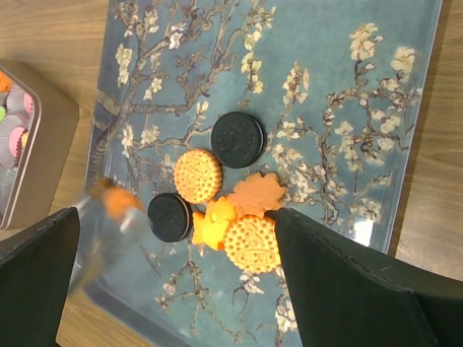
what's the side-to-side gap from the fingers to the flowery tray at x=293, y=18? Approximately 9.0 cm right.
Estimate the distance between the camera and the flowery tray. 30.3 cm.
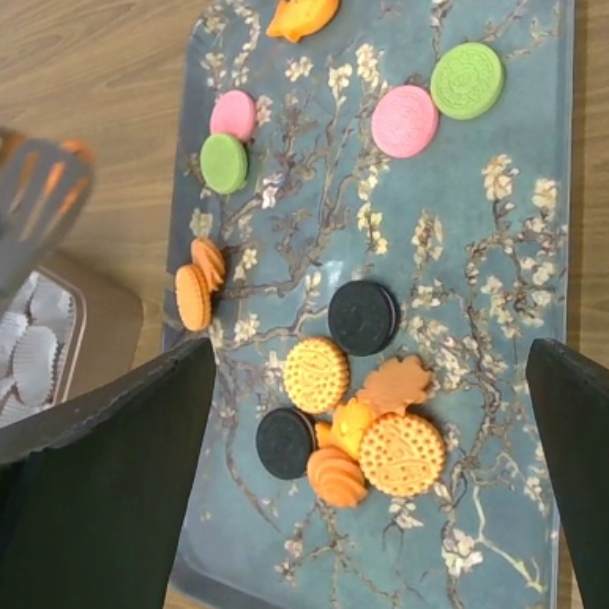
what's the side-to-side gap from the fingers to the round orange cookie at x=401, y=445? Approximately 1.8 cm right.
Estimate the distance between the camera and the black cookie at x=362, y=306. 37.4 cm.
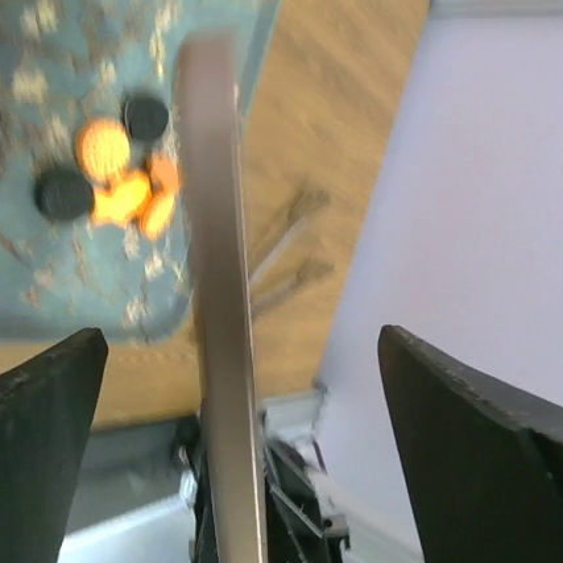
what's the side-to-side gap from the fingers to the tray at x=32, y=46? Approximately 14.9 cm left.
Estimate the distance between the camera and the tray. 36.3 cm.
